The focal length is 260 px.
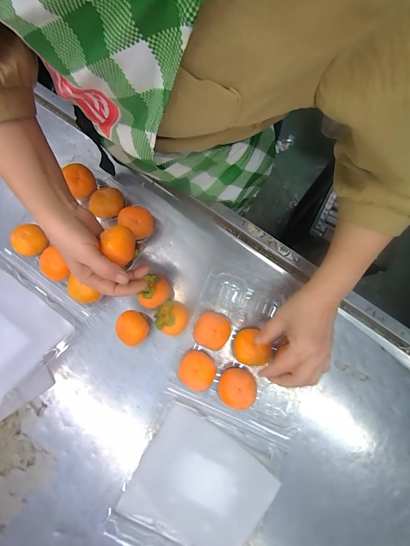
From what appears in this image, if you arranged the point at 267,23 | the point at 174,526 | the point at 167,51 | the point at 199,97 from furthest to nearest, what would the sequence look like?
the point at 174,526 → the point at 199,97 → the point at 167,51 → the point at 267,23

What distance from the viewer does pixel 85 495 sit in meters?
0.382

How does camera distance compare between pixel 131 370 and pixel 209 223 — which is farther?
pixel 209 223

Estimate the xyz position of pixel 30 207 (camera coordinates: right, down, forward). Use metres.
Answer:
(-0.188, -0.070, 0.277)

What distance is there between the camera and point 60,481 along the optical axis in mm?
384

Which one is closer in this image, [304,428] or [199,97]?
[199,97]

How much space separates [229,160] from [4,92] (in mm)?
252

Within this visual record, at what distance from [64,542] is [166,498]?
0.519 feet

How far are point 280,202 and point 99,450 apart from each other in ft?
3.962

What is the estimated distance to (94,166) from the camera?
1.509 ft

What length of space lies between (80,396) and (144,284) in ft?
0.739

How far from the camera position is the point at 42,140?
29.1cm

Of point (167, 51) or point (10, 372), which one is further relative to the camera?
point (10, 372)

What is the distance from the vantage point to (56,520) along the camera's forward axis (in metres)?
0.374

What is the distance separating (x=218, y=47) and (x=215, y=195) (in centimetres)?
25.9

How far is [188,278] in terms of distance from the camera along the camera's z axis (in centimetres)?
43.6

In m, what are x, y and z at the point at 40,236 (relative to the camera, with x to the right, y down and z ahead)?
(-0.268, -0.060, 0.419)

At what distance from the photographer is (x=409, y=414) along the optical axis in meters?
0.395

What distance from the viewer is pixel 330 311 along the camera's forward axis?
30.6cm

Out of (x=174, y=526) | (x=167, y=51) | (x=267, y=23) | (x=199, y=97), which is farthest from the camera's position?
(x=174, y=526)

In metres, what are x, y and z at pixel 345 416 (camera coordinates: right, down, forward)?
(0.214, 0.218, 0.392)

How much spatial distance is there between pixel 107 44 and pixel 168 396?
1.345 ft

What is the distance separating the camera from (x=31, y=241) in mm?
414
